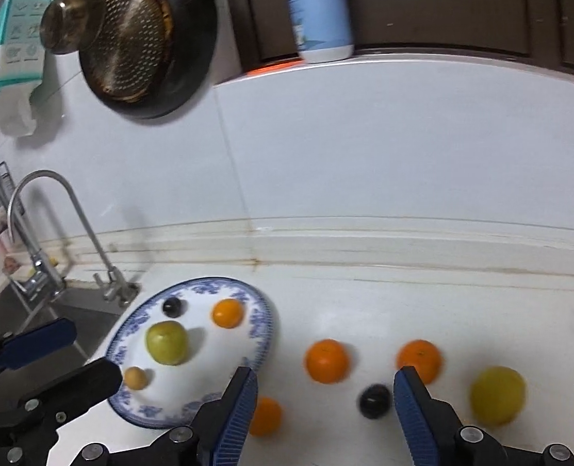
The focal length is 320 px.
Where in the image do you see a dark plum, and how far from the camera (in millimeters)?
(173,307), 380 millimeters

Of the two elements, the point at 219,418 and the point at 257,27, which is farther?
the point at 257,27

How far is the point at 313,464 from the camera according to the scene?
0.654ft

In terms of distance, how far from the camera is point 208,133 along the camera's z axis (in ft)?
1.26

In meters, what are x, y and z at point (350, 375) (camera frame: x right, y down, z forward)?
(0.057, 0.130, 0.267)

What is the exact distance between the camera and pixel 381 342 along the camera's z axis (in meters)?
0.29

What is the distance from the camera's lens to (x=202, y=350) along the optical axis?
32.8 centimetres

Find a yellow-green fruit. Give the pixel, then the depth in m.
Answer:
[497, 395], 0.171 m

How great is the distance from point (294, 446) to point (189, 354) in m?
0.16

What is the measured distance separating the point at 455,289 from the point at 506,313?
2.74 inches

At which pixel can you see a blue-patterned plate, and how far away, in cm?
[264, 317], 33.9 cm

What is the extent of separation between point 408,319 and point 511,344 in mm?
115

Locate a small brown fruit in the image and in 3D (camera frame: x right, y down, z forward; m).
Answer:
(135,378), at (-0.168, 0.147, 0.290)

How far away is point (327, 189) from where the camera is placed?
379 mm

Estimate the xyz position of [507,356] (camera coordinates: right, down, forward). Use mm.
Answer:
(211, 112, 234)

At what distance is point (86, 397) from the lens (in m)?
0.10

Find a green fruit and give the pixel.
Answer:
[166,343]

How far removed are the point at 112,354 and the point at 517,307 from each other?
49.0 cm

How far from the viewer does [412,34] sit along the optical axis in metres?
0.30

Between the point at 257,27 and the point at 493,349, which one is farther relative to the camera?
the point at 257,27

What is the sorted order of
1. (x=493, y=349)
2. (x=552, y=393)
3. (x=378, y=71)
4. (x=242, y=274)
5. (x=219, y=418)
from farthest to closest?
(x=242, y=274) → (x=378, y=71) → (x=493, y=349) → (x=552, y=393) → (x=219, y=418)

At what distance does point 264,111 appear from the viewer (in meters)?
0.35
